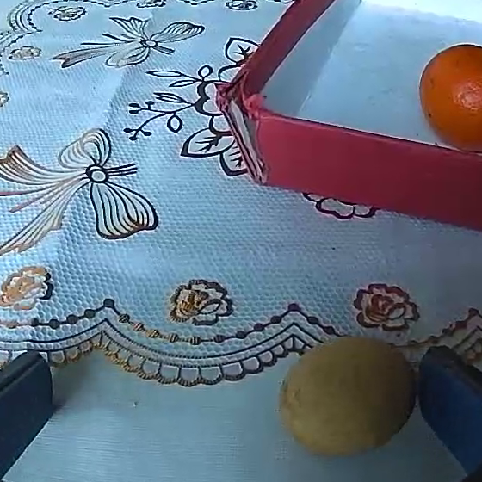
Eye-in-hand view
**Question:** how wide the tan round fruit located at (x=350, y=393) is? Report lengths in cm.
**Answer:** Somewhere near 3.0 cm.

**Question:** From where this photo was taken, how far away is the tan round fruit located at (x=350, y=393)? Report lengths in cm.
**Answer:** Somewhere near 13.4 cm.

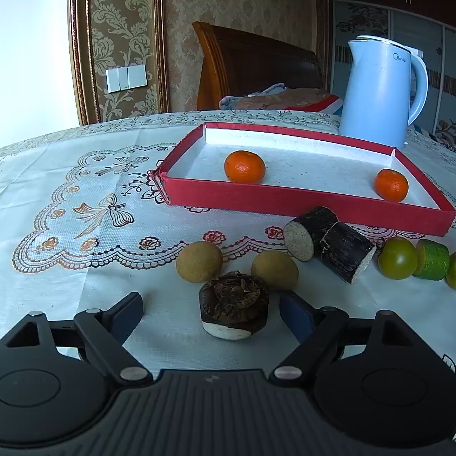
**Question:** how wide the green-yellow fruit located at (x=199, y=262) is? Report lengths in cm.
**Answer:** Somewhere near 3.0 cm.

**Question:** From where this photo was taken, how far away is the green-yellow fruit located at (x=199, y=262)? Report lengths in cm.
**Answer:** Somewhere near 16.8 cm.

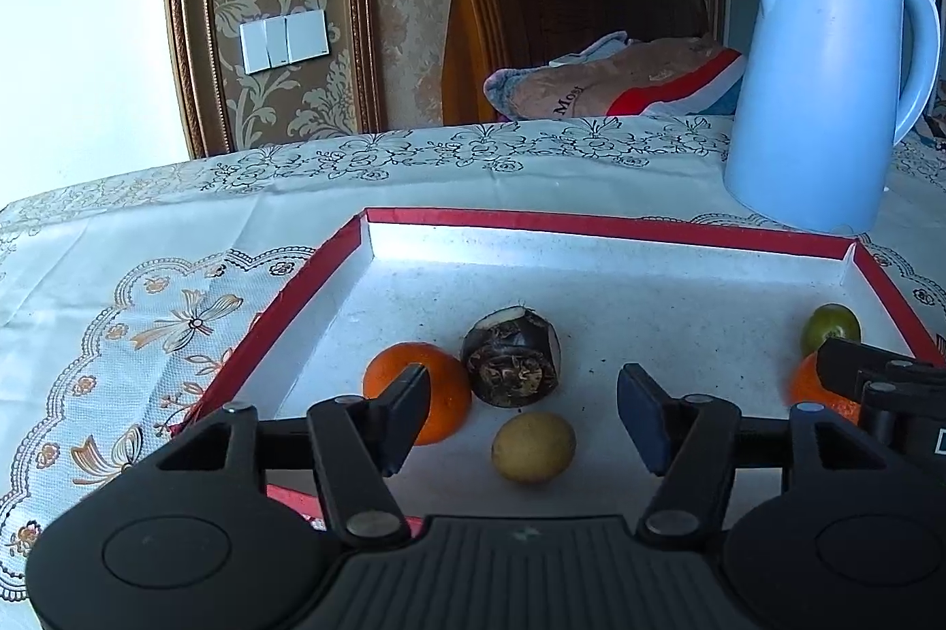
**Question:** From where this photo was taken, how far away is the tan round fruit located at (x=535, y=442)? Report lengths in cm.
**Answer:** Somewhere near 17.1 cm.

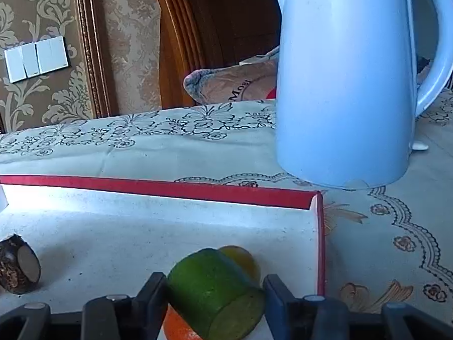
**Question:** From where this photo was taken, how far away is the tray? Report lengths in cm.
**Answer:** Somewhere near 29.9 cm.

